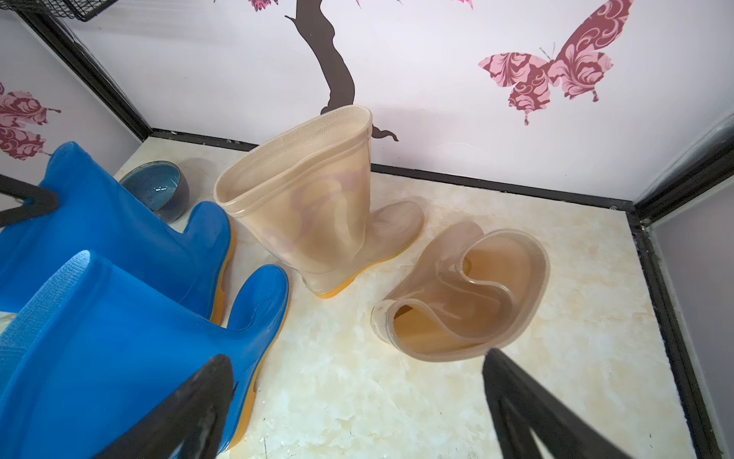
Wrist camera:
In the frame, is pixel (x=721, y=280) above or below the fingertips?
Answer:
above
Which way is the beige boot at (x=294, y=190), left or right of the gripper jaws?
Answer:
left
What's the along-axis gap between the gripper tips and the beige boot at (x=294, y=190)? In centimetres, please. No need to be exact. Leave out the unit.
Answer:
17
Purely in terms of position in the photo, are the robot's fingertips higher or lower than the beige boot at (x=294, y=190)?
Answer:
lower
